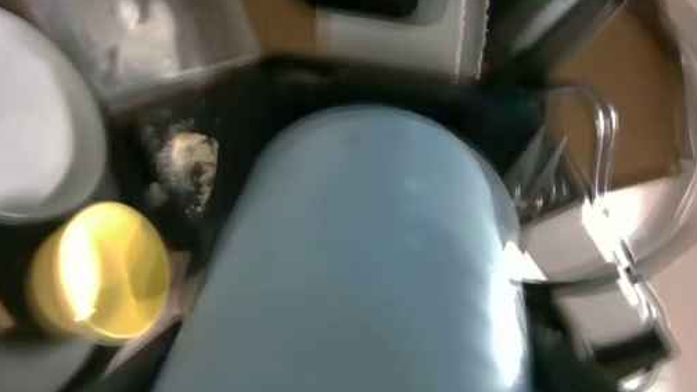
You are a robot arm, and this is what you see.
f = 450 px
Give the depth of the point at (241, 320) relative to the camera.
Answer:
7.3 centimetres
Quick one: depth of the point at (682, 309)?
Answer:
262.4 centimetres
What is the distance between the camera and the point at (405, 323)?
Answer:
7.1 centimetres
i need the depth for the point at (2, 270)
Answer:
34.3 centimetres
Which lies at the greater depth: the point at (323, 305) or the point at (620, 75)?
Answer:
The point at (620, 75)
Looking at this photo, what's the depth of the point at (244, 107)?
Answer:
13.4 centimetres
